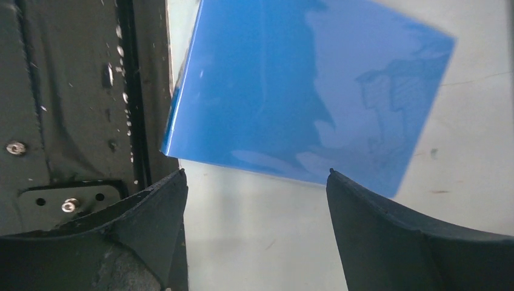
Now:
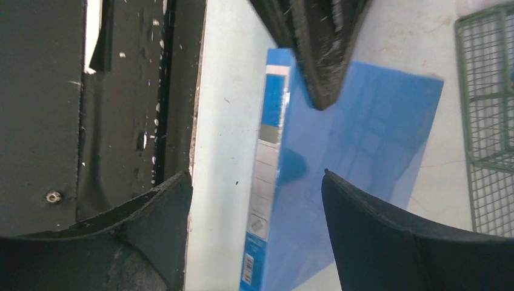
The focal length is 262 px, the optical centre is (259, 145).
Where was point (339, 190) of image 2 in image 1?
on the gripper
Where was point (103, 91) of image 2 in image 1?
[47, 16]
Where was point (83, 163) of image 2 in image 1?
[44, 108]
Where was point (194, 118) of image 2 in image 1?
[167, 43]
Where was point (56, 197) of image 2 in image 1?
[19, 149]
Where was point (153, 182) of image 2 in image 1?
[129, 124]
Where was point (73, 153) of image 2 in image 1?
[28, 96]
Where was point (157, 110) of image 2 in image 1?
[119, 36]
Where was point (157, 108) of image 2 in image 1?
[119, 33]
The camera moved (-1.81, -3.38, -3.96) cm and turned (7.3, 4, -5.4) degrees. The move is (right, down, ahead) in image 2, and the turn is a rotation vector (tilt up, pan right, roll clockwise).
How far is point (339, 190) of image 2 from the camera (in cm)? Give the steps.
Same point in image 1: it moves with the camera, so can't triangulate
Depth ≈ 11.6 cm
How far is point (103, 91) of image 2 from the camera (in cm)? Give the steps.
Same point in image 1: (47, 16)
Lens distortion: small
Without the rotation = (47, 16) rotated by (-7.3, -4, 5.4) degrees = (41, 29)
Parallax in x = 41 − 103 = -62 px
Pixels from centre = 41 − 259 = -218 px
Depth = (focal length × move right − pixels from centre × move ahead) ÷ parallax = (262 × (-1.81) − (-218) × (-3.96)) ÷ (-62) = (-474.22 − 863.28) ÷ (-62) = -1337.5 ÷ (-62) = 21.6 cm
